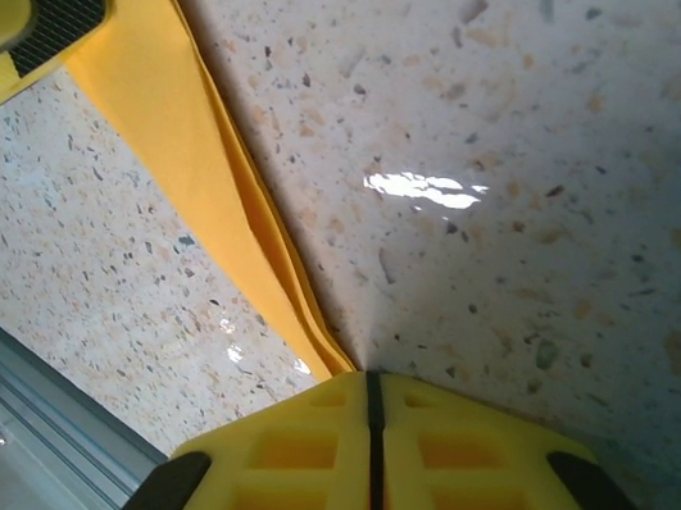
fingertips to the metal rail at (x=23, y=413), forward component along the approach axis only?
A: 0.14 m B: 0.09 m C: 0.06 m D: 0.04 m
A
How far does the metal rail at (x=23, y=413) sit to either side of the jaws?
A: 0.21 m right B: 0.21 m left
B
